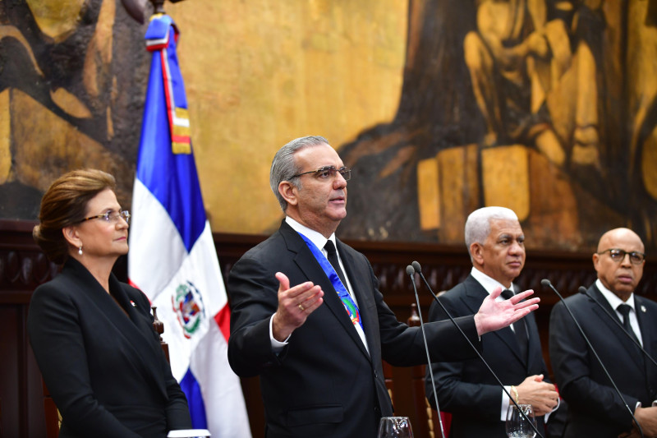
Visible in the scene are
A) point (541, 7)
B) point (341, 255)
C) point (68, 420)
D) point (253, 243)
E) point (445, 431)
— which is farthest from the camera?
point (541, 7)

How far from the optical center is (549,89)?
27.8 ft

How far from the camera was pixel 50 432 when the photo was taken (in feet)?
11.2

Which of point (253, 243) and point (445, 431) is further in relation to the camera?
point (253, 243)

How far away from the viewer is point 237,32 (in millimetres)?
6039

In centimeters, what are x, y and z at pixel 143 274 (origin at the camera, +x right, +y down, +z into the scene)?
(-104, 31, 441)

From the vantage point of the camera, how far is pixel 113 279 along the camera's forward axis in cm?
308

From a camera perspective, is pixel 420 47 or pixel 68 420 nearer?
pixel 68 420

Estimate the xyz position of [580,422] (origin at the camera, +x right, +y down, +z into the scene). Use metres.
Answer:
(1.50, 1.22, 4.68)

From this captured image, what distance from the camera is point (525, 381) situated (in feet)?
11.8

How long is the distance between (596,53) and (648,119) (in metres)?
1.06

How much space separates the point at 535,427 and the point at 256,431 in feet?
9.78

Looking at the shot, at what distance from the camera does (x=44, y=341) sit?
270 cm

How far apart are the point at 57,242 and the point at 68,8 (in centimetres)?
256

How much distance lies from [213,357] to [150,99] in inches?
62.9

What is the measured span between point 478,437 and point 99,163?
2.90 meters

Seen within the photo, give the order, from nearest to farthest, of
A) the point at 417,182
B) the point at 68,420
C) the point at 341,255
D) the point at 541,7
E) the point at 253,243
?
1. the point at 68,420
2. the point at 341,255
3. the point at 253,243
4. the point at 417,182
5. the point at 541,7

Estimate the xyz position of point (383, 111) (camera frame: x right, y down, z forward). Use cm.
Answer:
(49, -96, 702)

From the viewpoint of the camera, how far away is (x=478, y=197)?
7.71 m

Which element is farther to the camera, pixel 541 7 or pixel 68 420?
pixel 541 7

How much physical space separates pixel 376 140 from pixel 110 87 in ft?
8.37

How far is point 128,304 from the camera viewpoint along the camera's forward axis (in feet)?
9.99

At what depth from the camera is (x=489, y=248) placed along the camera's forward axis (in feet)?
14.1
